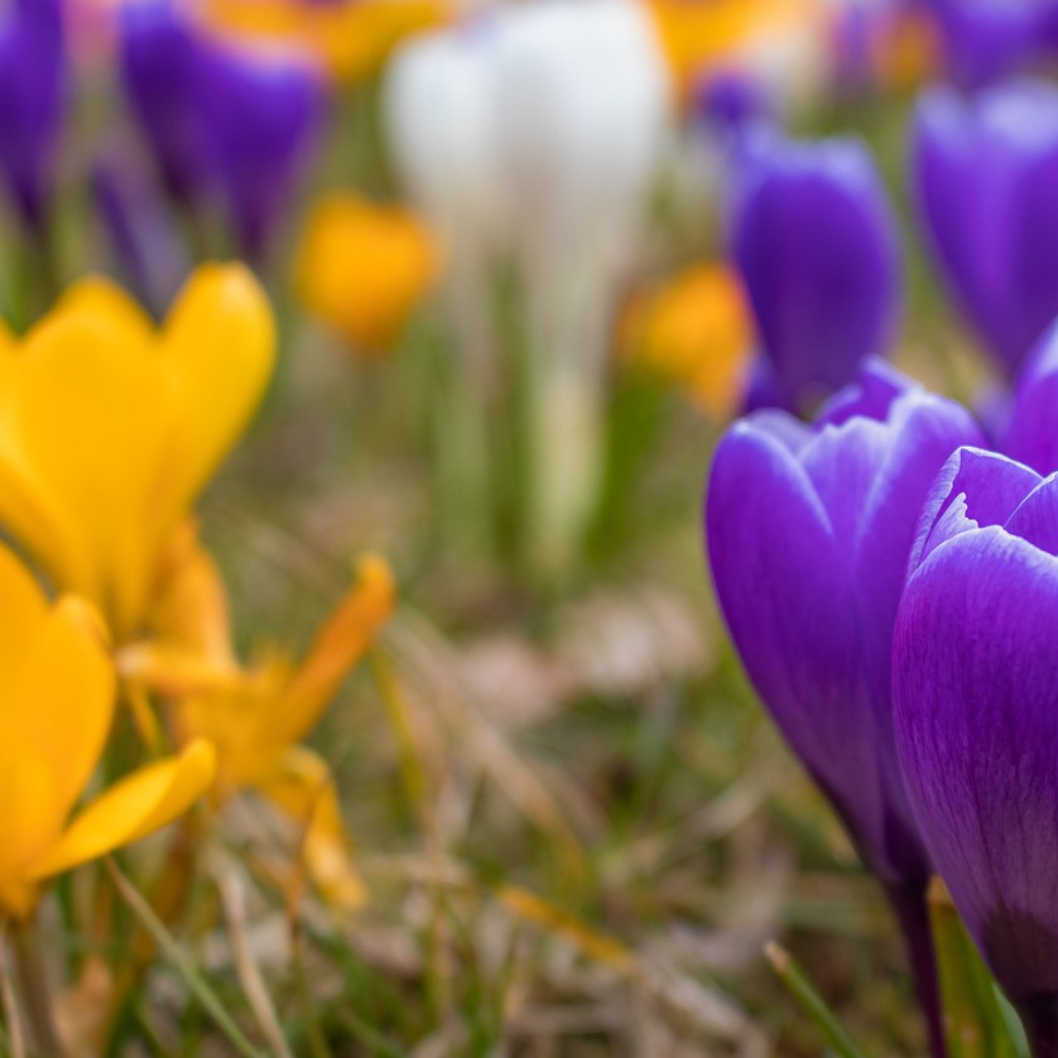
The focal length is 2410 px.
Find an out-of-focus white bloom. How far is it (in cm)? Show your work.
Position in the image: (448, 138)
Edge pixels: (427, 33), (475, 267)
Apparent size = √((475 - 427)² + (267 - 33)²) = 239 px
Physical size ≈ 4.0 cm
Distance from the camera = focal length × physical size / apparent size = 2410 × 4.0 / 239 = 40.3 cm
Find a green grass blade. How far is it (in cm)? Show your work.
Position in the image: (182, 963)
Edge pixels: (105, 861), (253, 1057)
Apparent size = √((253 - 105)² + (1057 - 861)²) = 246 px
Physical size ≈ 2.3 cm
Distance from the camera = focal length × physical size / apparent size = 2410 × 2.3 / 246 = 22.5 cm
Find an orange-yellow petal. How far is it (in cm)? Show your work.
Position in the image: (215, 365)
Edge pixels: (177, 517), (231, 264)
Apparent size = √((231 - 177)² + (517 - 264)²) = 259 px
Physical size ≈ 2.6 cm
Distance from the camera = focal length × physical size / apparent size = 2410 × 2.6 / 259 = 24.2 cm
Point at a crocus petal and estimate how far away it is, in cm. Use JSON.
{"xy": [1019, 754], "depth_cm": 18.6}
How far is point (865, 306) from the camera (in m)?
0.29
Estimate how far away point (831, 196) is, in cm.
28.3
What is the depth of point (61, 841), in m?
0.21
